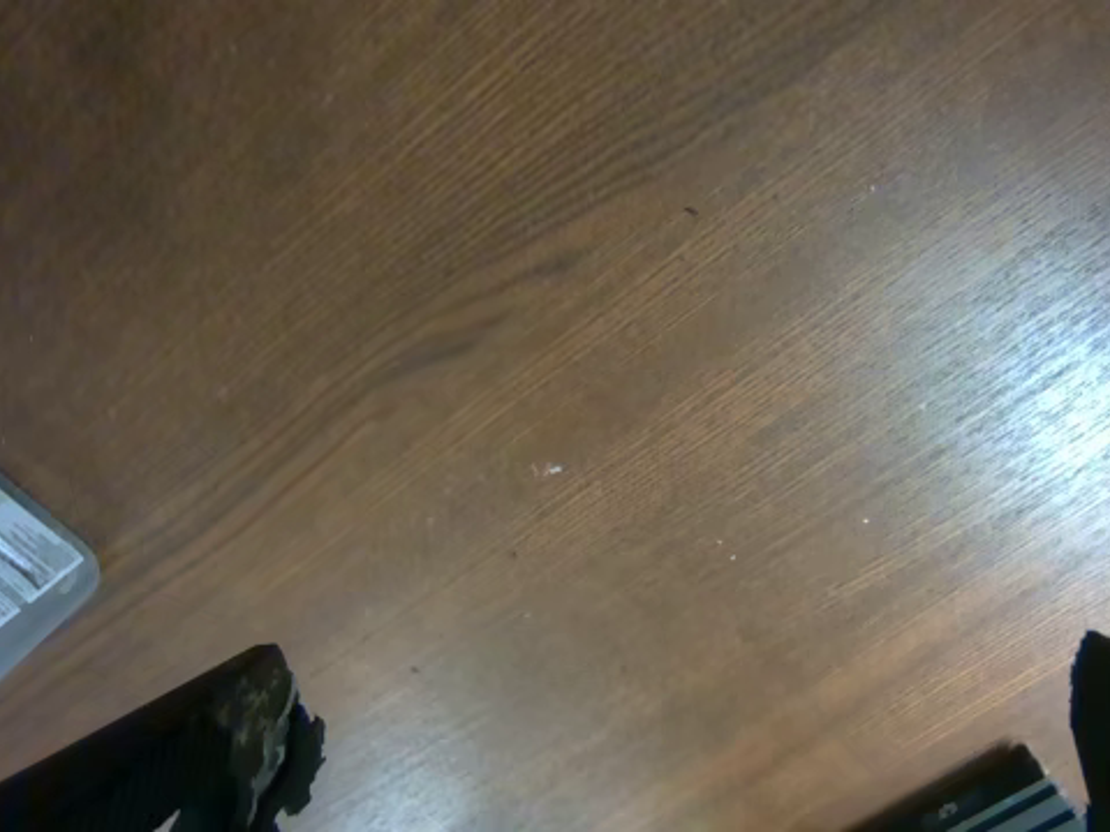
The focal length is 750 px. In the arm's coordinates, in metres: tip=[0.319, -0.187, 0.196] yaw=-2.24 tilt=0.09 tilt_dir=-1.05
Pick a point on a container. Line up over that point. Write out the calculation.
Container: pixel (10, 574)
Going straight down, the gripper lands at: (639, 325)
Gap right in the image ≈ -0.237 m
Gap up in the image ≈ -0.086 m
Image right, in the arm's axes = (cos(yaw), sin(yaw)) = (cos(-2.24), sin(-2.24)) = (-0.620, -0.784)
Image up, in the arm's axes = (-sin(yaw), cos(yaw)) = (0.784, -0.620)
Move = gap right * image right + gap up * image up = -0.237 * (-0.620, -0.784) + (-0.086) * (0.784, -0.620) = (0.080, 0.239) m
Goal = tip + move = (0.319, -0.187) + (0.080, 0.239) = (0.399, 0.052) m
Length of the move = sqrt(0.080^2 + 0.239^2) = 0.252 m
Lined up already (within 0.02 m)? 0.252 >= 0.02, so no
